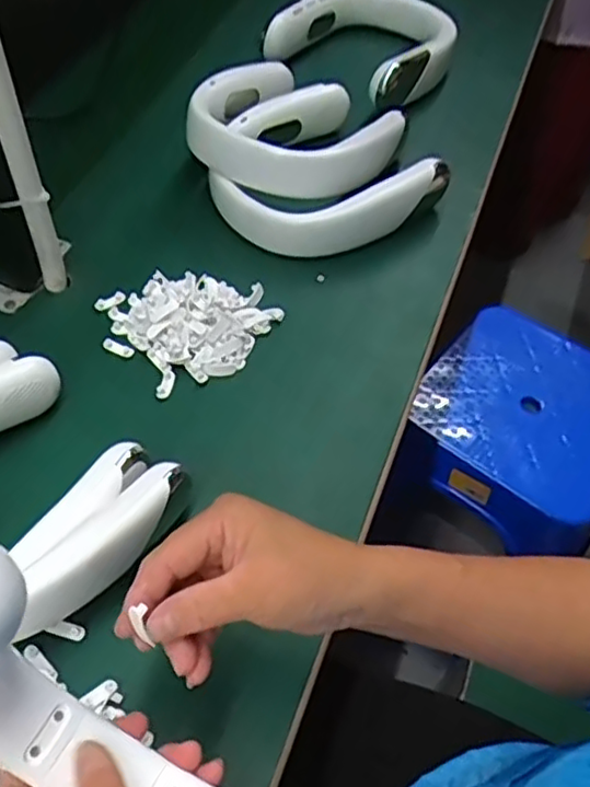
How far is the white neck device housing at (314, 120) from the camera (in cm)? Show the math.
Endpoints: (190, 97), (386, 167)
Real size ~ 20.0 cm
Apparent size = sqrt((386 - 190)**2 + (167 - 97)**2) = 208 px
Focal length ~ 700 px
Distance from the camera = focal length * real size / apparent size = 700 * 20.0 / 208 = 67.3 cm
